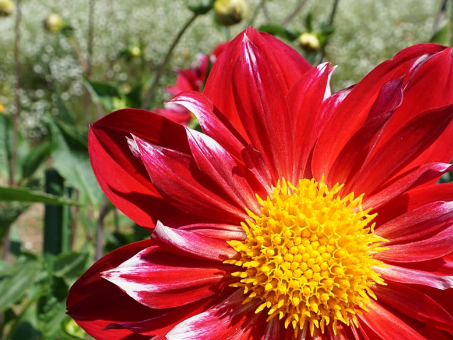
(1) Depth estimate for the yellow disc floret seen at (308, 257), please. A rough figure will do.
Solution: 0.19 metres
(2) the depth at the red dahlia flower seen at (303, 256)? A rough figure will do.
Solution: 0.19 metres
(3) How far off is the spot at pixel (292, 243) from whoever took this picture? A rough figure will do.
Solution: 0.19 metres
